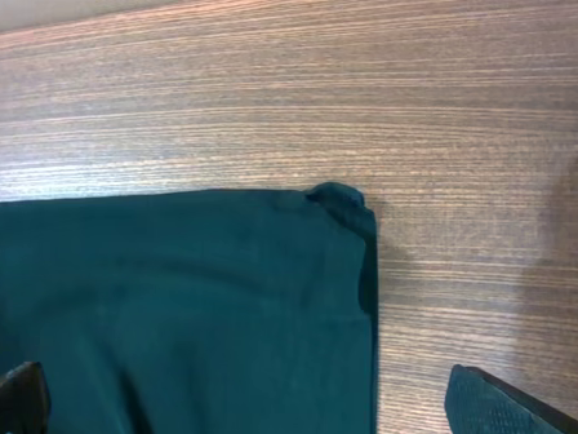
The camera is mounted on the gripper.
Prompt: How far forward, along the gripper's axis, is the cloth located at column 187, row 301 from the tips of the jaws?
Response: roughly 156 millimetres

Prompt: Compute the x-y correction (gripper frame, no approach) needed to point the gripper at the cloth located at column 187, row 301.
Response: 46 millimetres to the left; 83 millimetres down

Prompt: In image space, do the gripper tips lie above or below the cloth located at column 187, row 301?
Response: below

